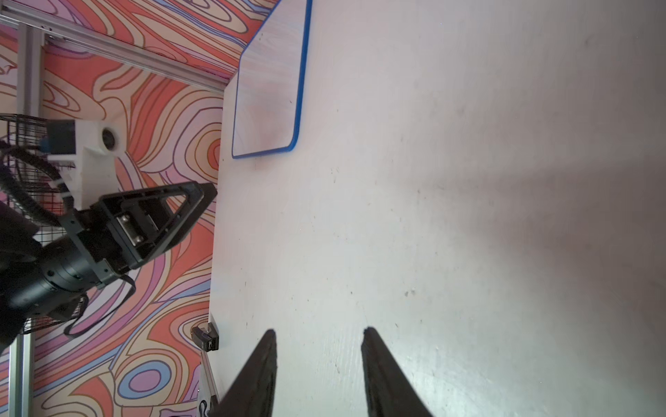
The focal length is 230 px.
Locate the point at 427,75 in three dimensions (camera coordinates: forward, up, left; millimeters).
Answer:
(152, 81, -69)

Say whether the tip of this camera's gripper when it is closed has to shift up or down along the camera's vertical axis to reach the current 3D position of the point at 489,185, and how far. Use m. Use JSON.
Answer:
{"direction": "up", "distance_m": 0.062}

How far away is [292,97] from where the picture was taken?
0.304 meters

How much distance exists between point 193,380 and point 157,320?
22.0 cm

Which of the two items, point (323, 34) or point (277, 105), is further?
point (277, 105)

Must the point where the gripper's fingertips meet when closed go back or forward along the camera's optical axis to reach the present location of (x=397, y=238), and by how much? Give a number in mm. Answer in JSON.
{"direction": "forward", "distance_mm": 69}

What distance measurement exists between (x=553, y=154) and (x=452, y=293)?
0.079 meters

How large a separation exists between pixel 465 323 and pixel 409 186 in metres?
0.081

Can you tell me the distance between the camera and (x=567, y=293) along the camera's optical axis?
0.096m

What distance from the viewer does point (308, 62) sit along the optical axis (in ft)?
0.927

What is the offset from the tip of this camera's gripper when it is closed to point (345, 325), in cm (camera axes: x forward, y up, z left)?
(10.8, -4.4, -2.0)

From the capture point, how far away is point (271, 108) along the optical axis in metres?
0.356

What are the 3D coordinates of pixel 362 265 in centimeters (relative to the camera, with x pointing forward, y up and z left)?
(19.1, -4.3, -3.3)

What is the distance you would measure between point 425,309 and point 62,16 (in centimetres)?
81.9

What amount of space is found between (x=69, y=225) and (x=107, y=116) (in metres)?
0.525

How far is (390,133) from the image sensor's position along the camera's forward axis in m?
0.174

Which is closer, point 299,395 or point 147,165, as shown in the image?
point 299,395

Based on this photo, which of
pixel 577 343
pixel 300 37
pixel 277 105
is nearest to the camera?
pixel 577 343

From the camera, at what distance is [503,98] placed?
0.383ft

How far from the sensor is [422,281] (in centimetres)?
14.7

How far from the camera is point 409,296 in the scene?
15.5 cm

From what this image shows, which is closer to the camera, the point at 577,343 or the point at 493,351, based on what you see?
the point at 577,343

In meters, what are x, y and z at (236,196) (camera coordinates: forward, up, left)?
(0.494, 0.024, 0.181)

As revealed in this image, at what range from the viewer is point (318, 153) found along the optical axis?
0.253 m

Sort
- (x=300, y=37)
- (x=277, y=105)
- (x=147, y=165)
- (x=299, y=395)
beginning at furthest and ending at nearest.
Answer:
(x=147, y=165)
(x=277, y=105)
(x=300, y=37)
(x=299, y=395)

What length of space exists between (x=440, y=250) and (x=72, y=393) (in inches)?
36.22

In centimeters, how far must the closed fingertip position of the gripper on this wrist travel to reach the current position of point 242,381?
3.7
